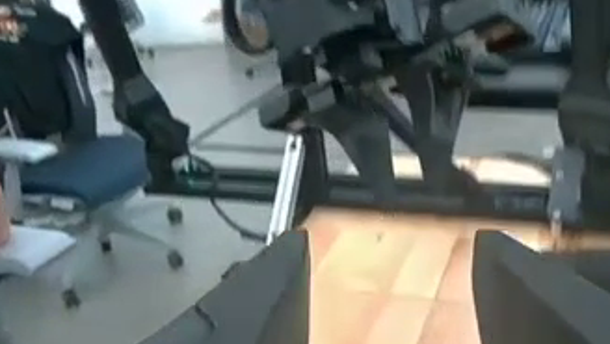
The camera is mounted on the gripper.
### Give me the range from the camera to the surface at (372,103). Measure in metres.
It's roughly 0.377 metres from the lens.

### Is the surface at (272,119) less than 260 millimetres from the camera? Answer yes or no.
no

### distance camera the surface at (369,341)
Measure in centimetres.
56.6 centimetres from the camera.

